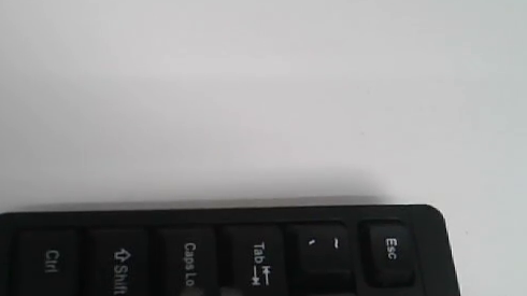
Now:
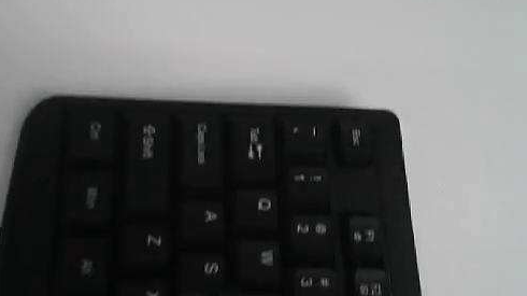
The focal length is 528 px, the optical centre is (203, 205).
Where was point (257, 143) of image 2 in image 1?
[263, 265]
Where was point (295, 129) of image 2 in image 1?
[311, 242]
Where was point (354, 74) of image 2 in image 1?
[379, 156]
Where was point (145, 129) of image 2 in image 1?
[117, 255]
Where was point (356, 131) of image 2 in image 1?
[391, 241]
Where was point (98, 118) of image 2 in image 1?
[55, 246]
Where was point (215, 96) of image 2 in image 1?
[209, 194]
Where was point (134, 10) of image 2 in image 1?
[107, 94]
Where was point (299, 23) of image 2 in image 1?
[307, 96]
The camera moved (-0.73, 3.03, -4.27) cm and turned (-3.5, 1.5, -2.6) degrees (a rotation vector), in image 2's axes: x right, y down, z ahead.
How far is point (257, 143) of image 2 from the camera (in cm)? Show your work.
Same point in image 1: (263, 265)
Lens distortion: small
Corrected for the turn = (263, 265) rotated by (3.5, -1.5, 2.6) degrees = (247, 235)
Shift in y = 235 - 143 = 92 px
Pixels from centre = 235 - 205 = 30 px
Depth = (focal length * move down - pixels from centre * move ahead) / shift = (528 * 3.03 - 30 * (-4.27)) / 92 = (1599.84 - (-128.1)) / 92 = 1727.94 / 92 = 18.8 cm
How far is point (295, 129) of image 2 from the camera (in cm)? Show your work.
Same point in image 1: (311, 242)
Lens distortion: small
Corrected for the turn = (311, 242) rotated by (3.5, -1.5, 2.6) degrees = (295, 214)
Shift in y = 214 - 129 = 85 px
Pixels from centre = 214 - 205 = 9 px
Depth = (focal length * move down - pixels from centre * move ahead) / shift = (528 * 3.03 - 9 * (-4.27)) / 85 = (1599.84 - (-38.43)) / 85 = 1638.27 / 85 = 19.3 cm
